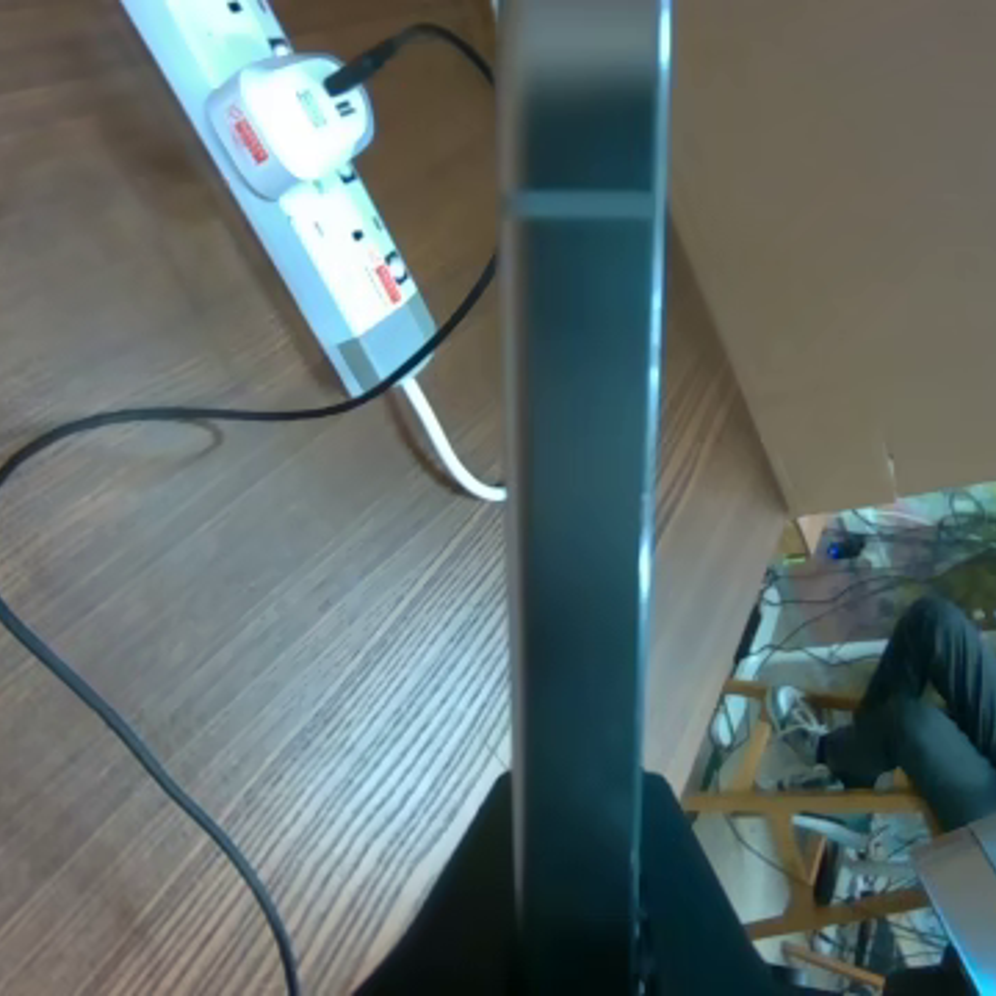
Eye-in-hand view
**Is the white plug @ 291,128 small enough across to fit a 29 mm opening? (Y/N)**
N.

